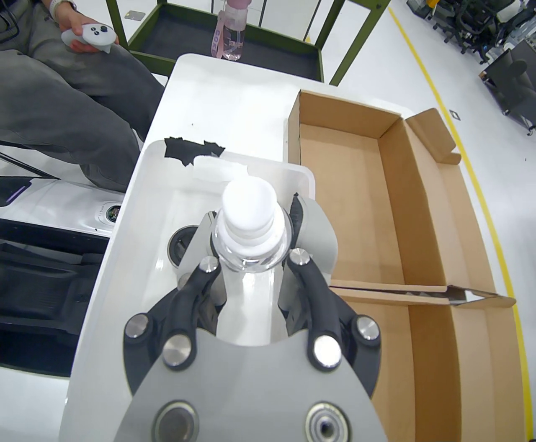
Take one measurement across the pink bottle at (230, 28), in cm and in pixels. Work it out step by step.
Actual span ≈ 9.6 cm
Edges: (216, 26), (244, 31)
Apparent span = √((244 − 216)² + (31 − 26)²) = 28 px
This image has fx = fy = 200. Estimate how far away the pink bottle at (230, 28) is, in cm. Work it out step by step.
Depth = focal length × actual span ÷ apparent span = 200 × 9.6 ÷ 28 = 68.6 cm
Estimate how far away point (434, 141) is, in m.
0.420
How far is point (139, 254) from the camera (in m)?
0.254
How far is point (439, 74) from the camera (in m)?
2.010
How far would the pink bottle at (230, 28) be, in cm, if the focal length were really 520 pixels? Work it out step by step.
Depth = focal length × actual span ÷ apparent span = 520 × 9.6 ÷ 28 = 178.3 cm
